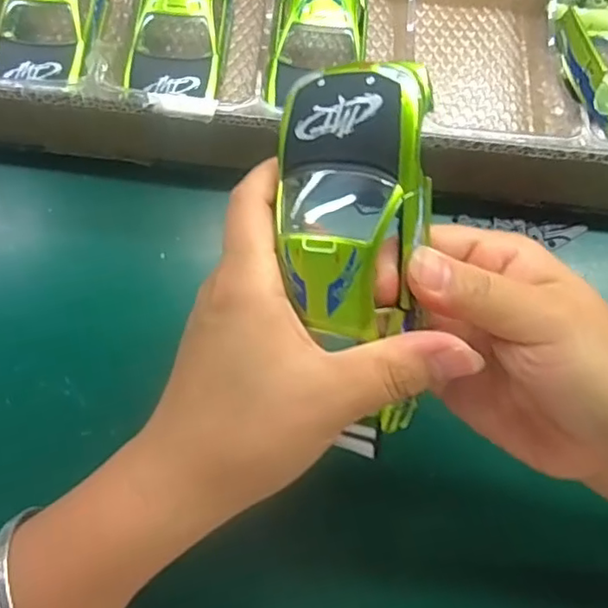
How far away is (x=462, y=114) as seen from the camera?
331 mm

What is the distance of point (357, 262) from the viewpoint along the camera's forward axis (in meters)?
0.19

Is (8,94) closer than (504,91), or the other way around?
(8,94)

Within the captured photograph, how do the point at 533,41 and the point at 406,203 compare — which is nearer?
the point at 406,203

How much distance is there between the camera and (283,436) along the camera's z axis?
18.8 cm

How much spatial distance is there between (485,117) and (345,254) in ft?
0.62

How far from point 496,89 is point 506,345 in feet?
0.66

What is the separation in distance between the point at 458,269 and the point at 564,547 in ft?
0.52

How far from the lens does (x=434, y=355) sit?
0.19 metres

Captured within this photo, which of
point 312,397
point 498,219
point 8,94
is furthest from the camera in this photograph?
point 498,219

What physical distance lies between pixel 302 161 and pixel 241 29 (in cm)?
18.2

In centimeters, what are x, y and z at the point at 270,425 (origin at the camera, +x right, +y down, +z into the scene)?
(-1.1, 3.7, 18.8)

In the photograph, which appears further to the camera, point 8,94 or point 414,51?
point 414,51

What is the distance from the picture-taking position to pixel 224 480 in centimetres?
19.2

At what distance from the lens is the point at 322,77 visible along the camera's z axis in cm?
19.8

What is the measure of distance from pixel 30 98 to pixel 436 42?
23.5 centimetres

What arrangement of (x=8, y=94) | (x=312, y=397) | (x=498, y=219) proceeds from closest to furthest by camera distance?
(x=312, y=397)
(x=8, y=94)
(x=498, y=219)

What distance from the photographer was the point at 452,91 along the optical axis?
0.33m

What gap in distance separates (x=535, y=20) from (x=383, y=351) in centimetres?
27.1

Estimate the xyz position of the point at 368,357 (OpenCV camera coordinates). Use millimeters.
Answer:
(20, 16, 190)

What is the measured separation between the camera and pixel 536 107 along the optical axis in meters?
0.34

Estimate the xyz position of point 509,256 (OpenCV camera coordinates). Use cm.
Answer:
(7.2, -1.8, 21.2)

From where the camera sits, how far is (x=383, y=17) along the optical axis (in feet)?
1.13
